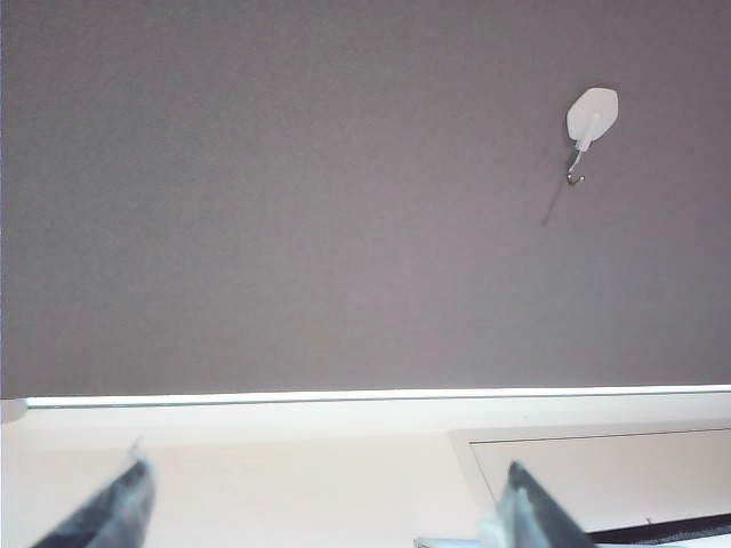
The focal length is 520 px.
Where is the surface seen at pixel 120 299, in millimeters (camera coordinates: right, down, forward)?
(-142, 14, 291)

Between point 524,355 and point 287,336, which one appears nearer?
point 287,336

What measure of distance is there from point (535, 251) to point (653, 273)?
111 mm

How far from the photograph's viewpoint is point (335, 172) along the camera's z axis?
27.3 centimetres

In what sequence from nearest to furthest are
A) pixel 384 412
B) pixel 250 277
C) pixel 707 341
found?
1. pixel 250 277
2. pixel 384 412
3. pixel 707 341

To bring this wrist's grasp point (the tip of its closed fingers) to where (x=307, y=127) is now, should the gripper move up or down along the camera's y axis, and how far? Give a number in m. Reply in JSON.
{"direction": "up", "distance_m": 0.111}

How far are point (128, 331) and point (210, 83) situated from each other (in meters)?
0.157

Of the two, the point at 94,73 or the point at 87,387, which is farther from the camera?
the point at 87,387

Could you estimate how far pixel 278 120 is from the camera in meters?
0.249

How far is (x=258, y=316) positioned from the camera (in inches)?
12.70

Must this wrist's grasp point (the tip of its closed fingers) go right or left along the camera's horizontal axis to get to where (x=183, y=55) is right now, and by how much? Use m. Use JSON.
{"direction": "left", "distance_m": 0.073}

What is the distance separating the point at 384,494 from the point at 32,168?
0.917ft

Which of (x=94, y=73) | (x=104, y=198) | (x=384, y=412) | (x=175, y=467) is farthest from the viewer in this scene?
(x=384, y=412)

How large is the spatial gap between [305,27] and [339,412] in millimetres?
275

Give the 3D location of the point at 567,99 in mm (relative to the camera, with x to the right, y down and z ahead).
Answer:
(103, -95, 280)

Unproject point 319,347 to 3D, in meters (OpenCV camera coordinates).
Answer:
(-0.038, 0.049, 0.352)

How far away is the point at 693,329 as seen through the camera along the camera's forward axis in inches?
17.65

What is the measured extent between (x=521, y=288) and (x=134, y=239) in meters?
0.247

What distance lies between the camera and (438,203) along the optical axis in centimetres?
30.2

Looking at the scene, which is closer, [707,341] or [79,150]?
[79,150]

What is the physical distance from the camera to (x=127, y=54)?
0.217m

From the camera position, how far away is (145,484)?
9.4cm

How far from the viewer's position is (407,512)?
34.6 centimetres

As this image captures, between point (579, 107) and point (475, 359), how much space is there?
0.198 meters

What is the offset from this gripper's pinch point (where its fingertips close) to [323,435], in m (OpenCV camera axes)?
(-0.028, 0.079, 0.284)

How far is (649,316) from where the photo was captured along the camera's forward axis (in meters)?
0.420

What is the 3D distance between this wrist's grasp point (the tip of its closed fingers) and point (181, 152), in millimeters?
199
